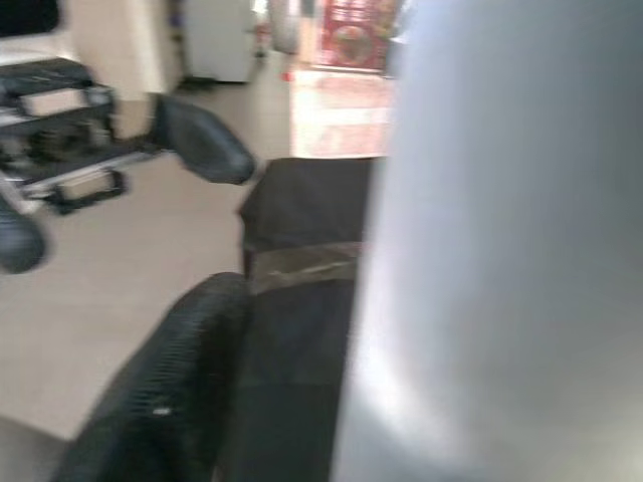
1. Give me the direct distance from the spot at <235, 156> to the spot at <238, 283>. In millimeters, please.
85 mm
2. In terms of distance from the camera, by what margin does the spot at <171, 130> exceed the spot at <409, 380> in millimeters?
106 mm
3. Compute the depth of the spot at <238, 283> in camera coordinates. In millimeters, please.
97 mm
4. distance from camera to the spot at <504, 351> in millimeters?
64 mm
5. Please compare the spot at <425, 367> and the spot at <235, 156> and say which is nearer to the camera.
the spot at <425, 367>
